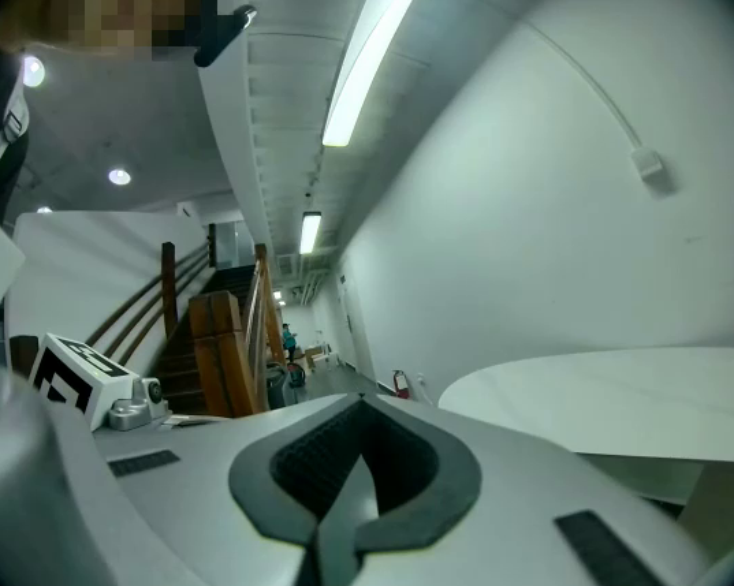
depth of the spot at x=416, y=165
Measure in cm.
It's 133.3 centimetres away.
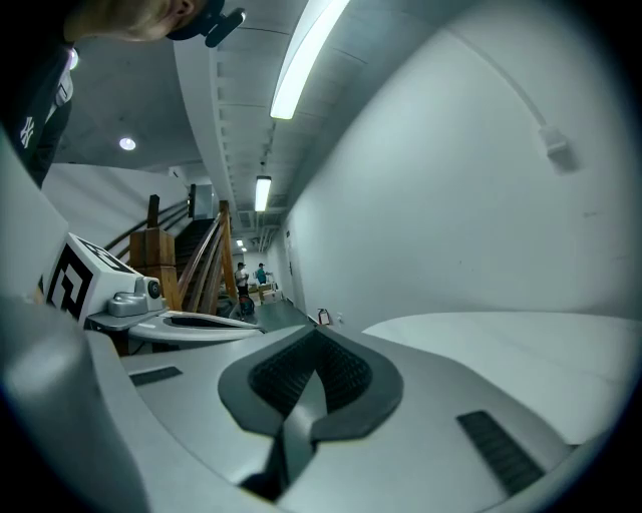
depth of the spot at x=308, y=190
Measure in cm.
It's 200.8 centimetres away.
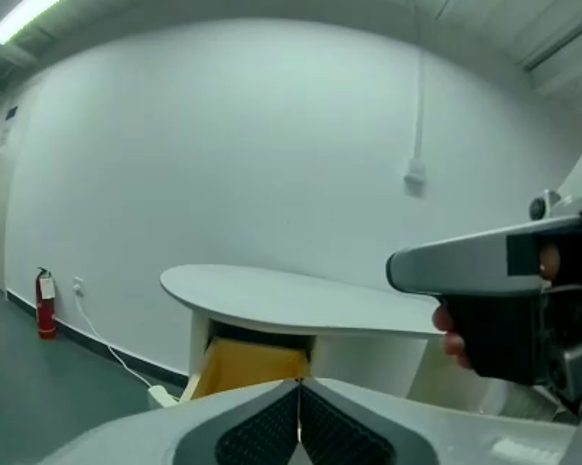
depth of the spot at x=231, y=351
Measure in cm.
It's 45.4 centimetres away.
